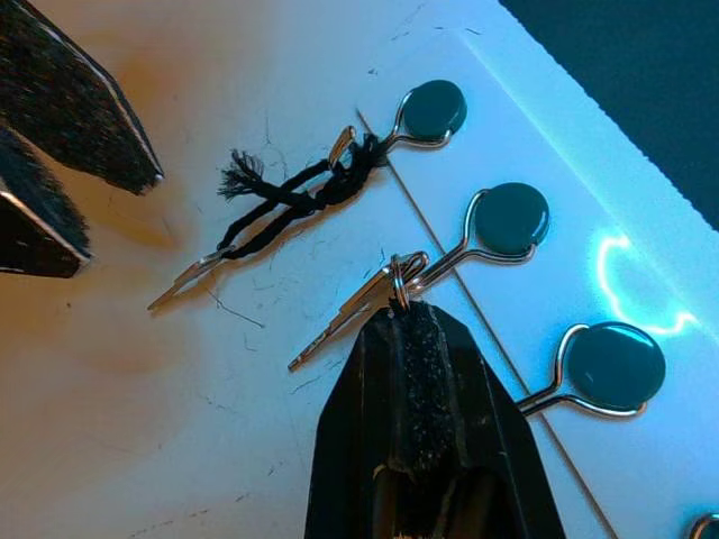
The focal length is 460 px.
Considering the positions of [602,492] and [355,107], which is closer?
[602,492]

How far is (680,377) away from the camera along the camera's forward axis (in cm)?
9.5

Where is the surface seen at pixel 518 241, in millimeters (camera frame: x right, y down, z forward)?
(39, -6, 113)

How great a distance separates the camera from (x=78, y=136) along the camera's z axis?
11.1cm

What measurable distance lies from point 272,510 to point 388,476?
0.238 ft

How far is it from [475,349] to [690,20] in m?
0.105

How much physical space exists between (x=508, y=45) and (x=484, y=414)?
0.110 metres

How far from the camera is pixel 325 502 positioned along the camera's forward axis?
0.064m

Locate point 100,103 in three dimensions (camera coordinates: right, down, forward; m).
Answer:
(-0.062, -0.038, 0.108)

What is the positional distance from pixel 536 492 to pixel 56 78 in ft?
0.421

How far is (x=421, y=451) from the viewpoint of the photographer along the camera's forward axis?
6.6 centimetres

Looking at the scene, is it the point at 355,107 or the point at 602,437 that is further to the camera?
the point at 355,107

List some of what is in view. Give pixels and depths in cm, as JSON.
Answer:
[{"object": "silver metal key", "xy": [347, 317], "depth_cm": 12.5}]

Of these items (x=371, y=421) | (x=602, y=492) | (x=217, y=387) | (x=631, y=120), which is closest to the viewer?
(x=371, y=421)

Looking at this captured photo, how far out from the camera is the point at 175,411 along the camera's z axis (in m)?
0.144

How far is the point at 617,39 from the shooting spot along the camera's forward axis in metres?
0.122

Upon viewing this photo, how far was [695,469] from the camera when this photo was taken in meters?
0.089

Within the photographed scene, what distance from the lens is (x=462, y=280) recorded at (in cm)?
11.7
